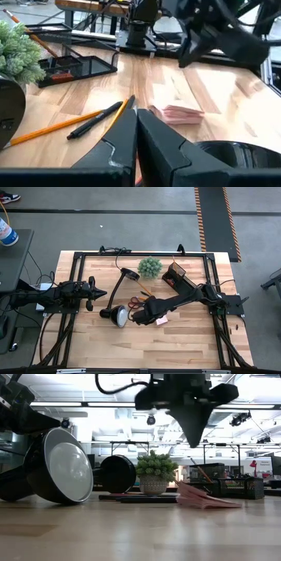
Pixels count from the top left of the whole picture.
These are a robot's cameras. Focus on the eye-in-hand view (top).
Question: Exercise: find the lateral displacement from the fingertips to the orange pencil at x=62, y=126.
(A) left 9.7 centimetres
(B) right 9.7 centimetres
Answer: (A)

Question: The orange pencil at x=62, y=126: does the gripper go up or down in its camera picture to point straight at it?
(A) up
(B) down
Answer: (B)

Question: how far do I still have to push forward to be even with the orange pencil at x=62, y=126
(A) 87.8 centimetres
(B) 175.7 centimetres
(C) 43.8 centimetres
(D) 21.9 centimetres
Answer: (D)

